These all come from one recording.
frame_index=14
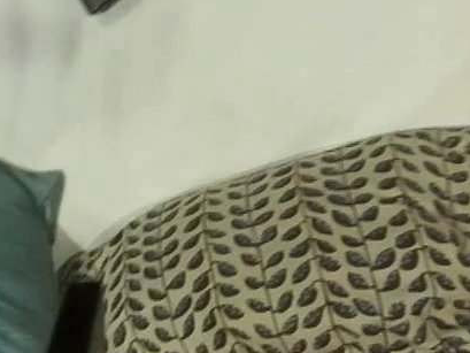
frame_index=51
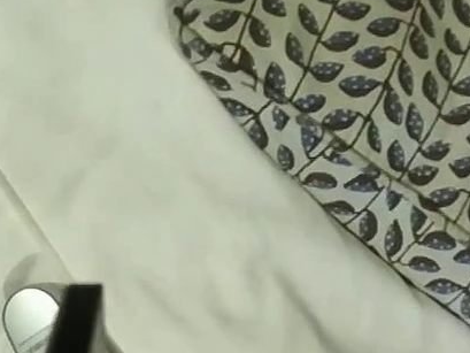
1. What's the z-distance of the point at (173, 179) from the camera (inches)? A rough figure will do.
18 inches.
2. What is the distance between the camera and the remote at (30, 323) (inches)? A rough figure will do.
17 inches.
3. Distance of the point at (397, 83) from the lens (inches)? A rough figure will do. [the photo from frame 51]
19 inches.
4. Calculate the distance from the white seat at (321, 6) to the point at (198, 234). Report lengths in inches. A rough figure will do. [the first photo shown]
9 inches.
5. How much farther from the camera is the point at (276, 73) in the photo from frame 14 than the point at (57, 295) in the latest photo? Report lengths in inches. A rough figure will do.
14 inches.
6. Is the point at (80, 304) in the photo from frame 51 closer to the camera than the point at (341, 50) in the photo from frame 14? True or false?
True.
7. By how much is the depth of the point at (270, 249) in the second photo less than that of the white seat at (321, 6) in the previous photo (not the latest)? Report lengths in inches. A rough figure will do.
12 inches.
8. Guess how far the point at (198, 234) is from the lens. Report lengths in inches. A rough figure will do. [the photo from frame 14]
29 inches.
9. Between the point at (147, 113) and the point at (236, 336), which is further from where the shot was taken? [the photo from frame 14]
The point at (147, 113).
